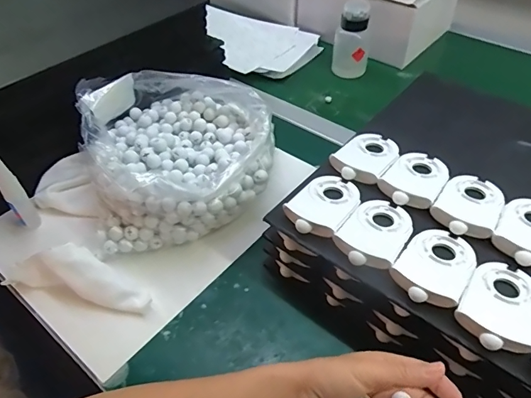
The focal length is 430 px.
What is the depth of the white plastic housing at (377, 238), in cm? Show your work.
Opposite edges: (402, 207), (351, 264)
True size ≈ 7.3 cm
Apparent size = √((402 − 351)² + (264 − 207)²) = 76 px
Distance = focal length × true size ÷ apparent size = 430 × 7.3 ÷ 76 = 41.3 cm
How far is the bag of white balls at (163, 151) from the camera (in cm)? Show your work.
Opposite edges: (82, 149), (275, 149)
True size ≈ 24.2 cm
Apparent size = 275 − 82 = 193 px
Distance = focal length × true size ÷ apparent size = 430 × 24.2 ÷ 193 = 53.9 cm
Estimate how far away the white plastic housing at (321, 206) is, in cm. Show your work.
Opposite edges: (296, 229), (352, 182)
True size ≈ 7.4 cm
Apparent size = √((352 − 296)² + (229 − 182)²) = 73 px
Distance = focal length × true size ÷ apparent size = 430 × 7.4 ÷ 73 = 43.6 cm
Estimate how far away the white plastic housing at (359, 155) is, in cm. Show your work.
Opposite edges: (347, 180), (389, 138)
True size ≈ 6.6 cm
Apparent size = √((389 − 347)² + (180 − 138)²) = 59 px
Distance = focal length × true size ÷ apparent size = 430 × 6.6 ÷ 59 = 48.1 cm
